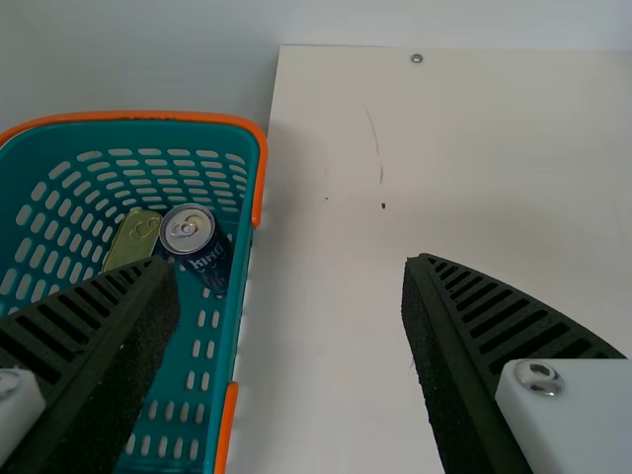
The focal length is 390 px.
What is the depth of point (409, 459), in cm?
30.1
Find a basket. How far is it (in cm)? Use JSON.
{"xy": [77, 170], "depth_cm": 43.8}
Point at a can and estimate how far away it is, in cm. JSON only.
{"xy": [192, 236], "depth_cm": 36.9}
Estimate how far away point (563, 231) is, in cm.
37.2
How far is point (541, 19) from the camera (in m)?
0.428
